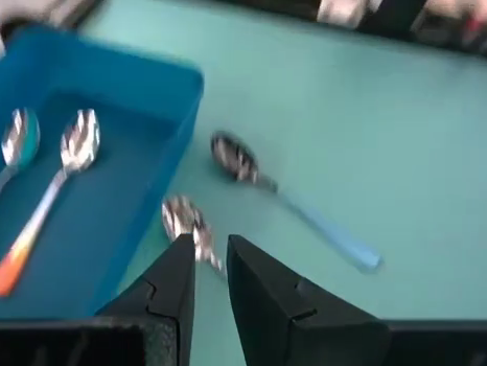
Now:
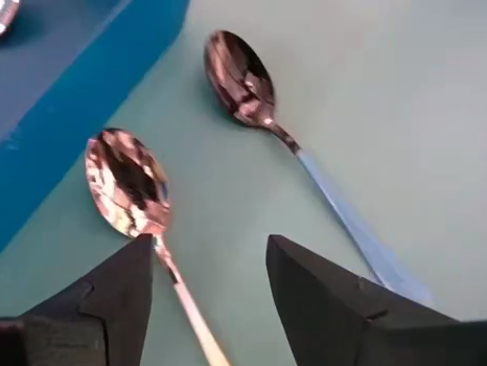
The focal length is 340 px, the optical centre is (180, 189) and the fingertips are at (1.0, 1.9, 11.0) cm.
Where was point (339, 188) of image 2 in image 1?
[309, 208]
